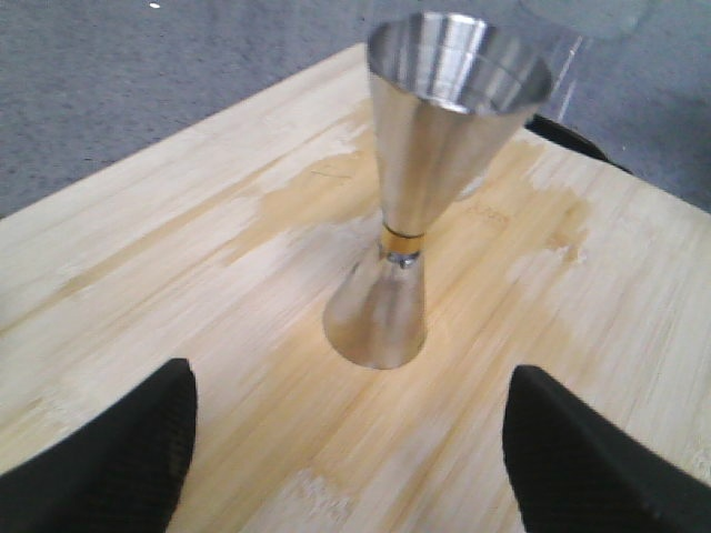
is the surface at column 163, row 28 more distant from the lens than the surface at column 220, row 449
yes

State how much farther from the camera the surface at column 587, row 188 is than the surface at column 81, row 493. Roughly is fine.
23 centimetres

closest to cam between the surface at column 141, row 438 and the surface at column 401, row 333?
the surface at column 141, row 438

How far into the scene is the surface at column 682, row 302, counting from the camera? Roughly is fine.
25 centimetres

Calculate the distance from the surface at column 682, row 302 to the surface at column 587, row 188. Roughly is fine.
8 centimetres

